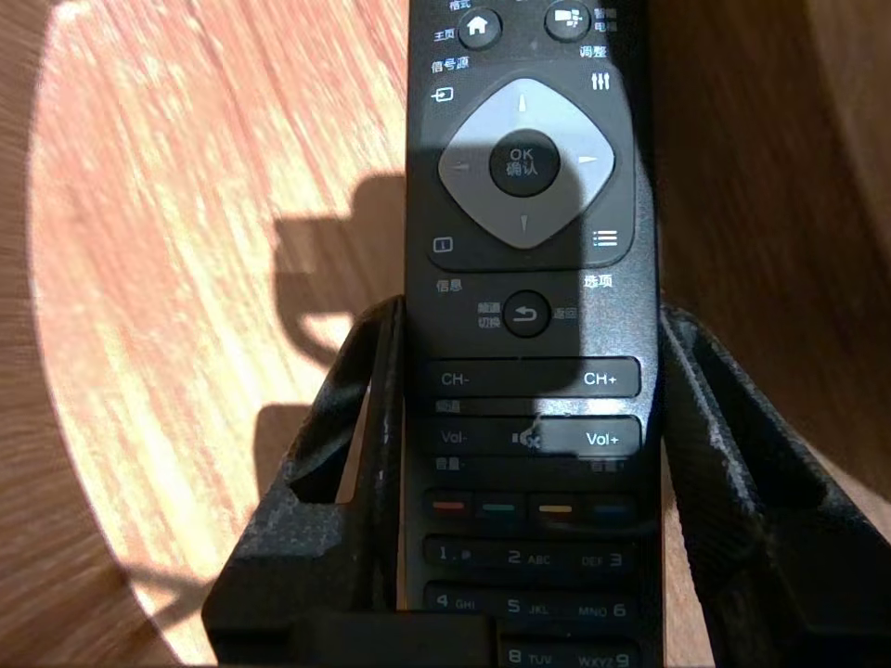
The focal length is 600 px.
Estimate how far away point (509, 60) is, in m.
0.10
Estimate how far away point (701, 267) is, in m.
0.14
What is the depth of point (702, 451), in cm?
7.4
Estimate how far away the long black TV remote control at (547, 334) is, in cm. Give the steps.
Actual size ~ 3.9 cm
Opposite edges: (407, 334), (658, 334)
Size in pixels = 658 - 407 = 251 px
Depth = focal length * actual size / size in pixels = 600 * 3.9 / 251 = 9.3 cm
